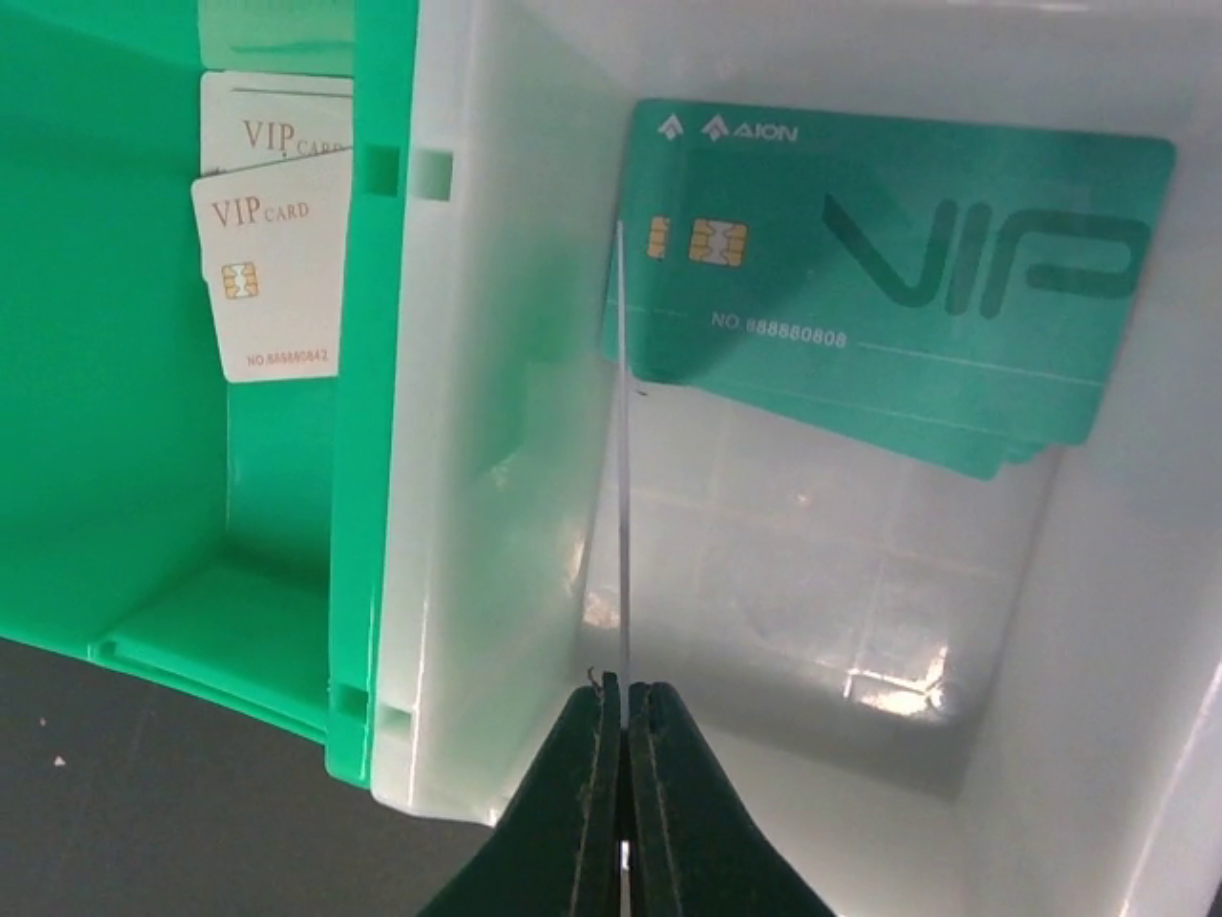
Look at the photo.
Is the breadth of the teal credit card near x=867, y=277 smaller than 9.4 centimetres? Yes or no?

yes

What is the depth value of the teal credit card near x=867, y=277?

That's 14.4 centimetres.

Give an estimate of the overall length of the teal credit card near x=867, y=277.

Approximately 9.4 centimetres.

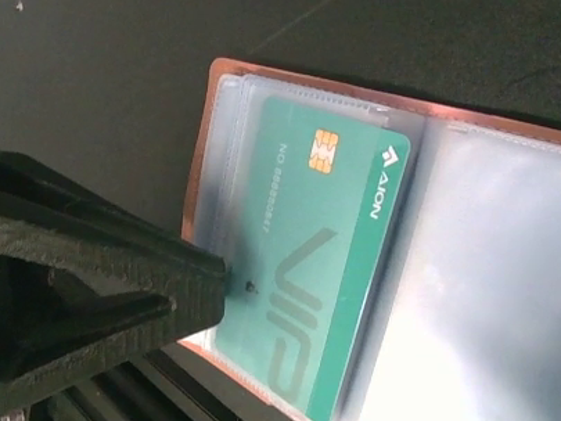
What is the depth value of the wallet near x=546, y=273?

That's 11.3 centimetres.

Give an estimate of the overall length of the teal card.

Approximately 8.3 centimetres.

